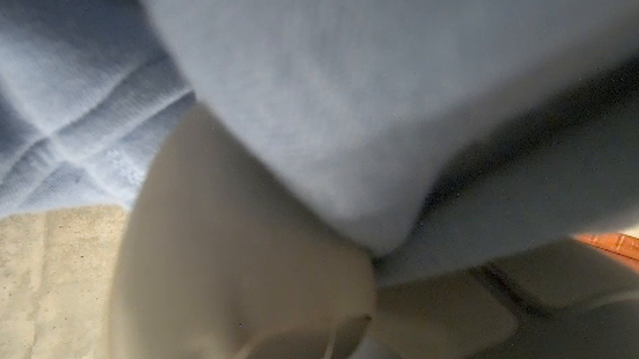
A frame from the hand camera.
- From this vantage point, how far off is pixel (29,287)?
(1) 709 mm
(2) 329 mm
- 1
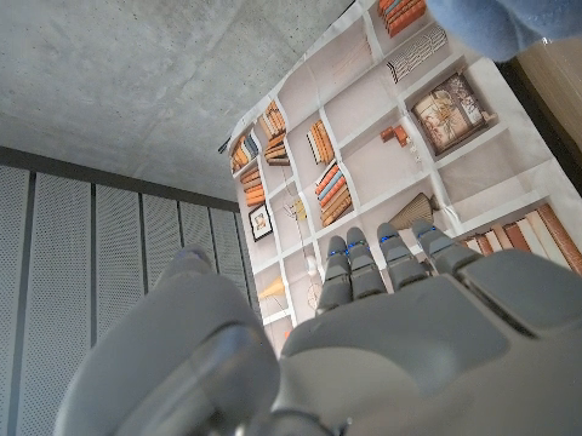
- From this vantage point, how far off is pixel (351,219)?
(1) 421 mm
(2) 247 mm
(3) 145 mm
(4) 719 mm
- 4
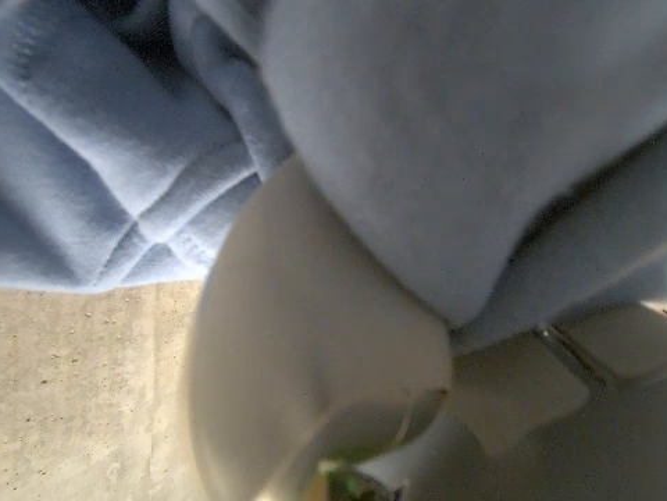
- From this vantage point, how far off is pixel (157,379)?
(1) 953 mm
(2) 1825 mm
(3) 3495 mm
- 1
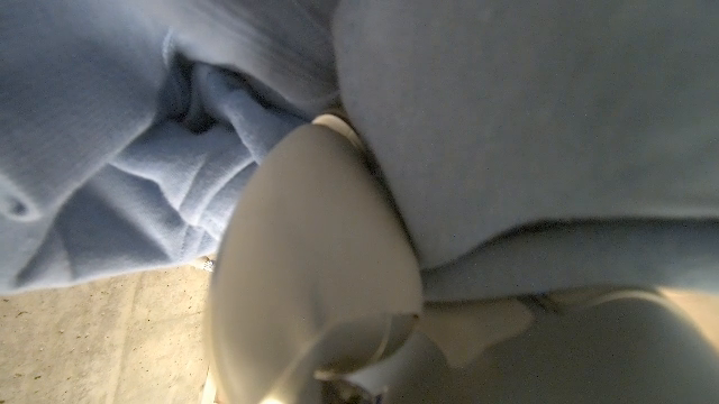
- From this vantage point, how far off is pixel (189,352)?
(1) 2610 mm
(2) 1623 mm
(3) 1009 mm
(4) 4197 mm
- 3
